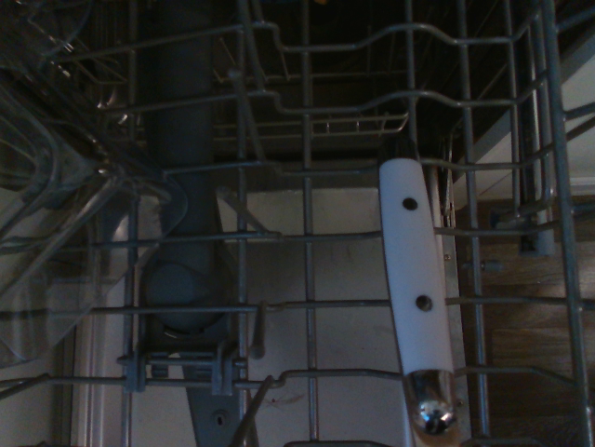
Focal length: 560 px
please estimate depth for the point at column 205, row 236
9.9 inches
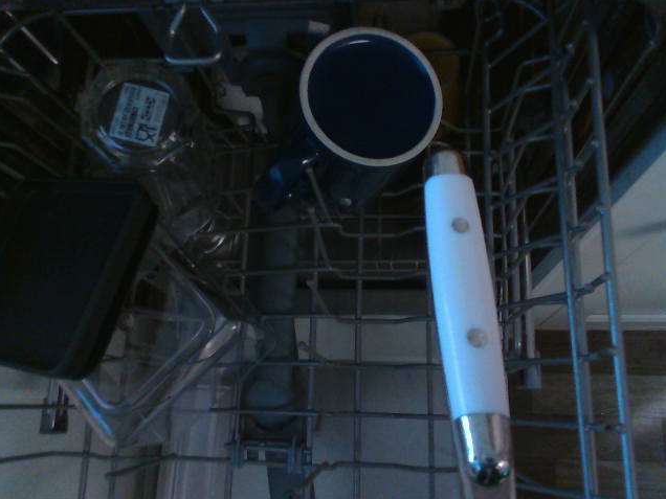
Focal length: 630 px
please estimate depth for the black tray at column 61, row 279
12.8 inches
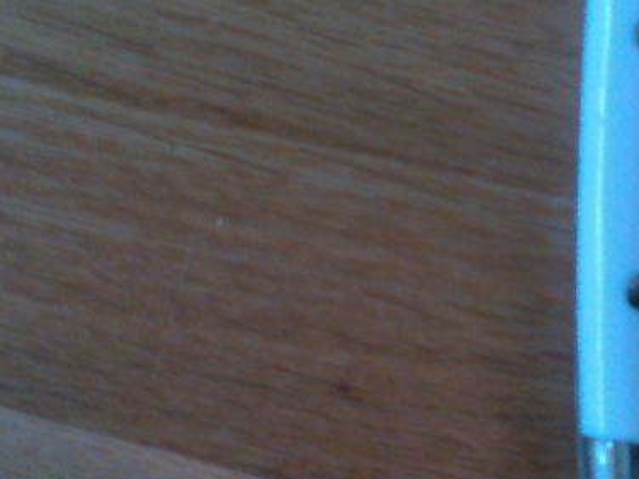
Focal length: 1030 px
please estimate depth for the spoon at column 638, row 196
5.3 inches
